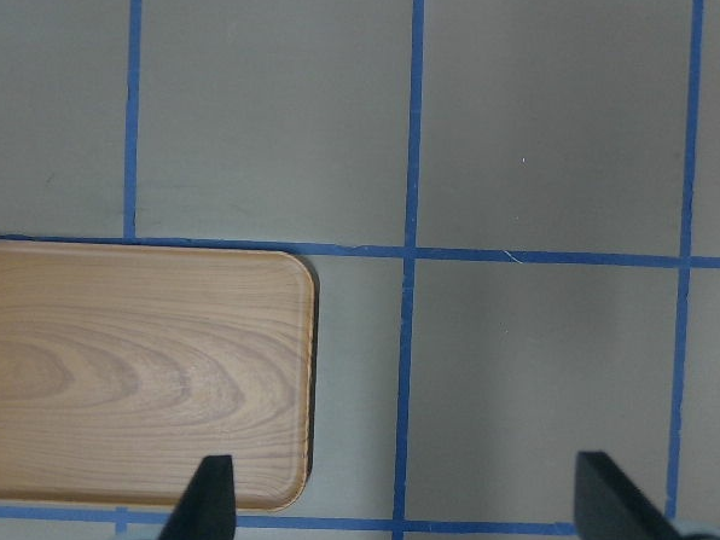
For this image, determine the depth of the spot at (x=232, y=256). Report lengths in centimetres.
48.6 cm from the camera.
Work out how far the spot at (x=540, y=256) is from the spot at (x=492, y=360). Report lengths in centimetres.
Just about 10.1 cm.
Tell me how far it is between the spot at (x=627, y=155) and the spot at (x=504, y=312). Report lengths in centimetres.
I'd say 17.6 cm.
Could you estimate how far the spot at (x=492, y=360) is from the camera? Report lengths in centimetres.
About 49.5 cm.
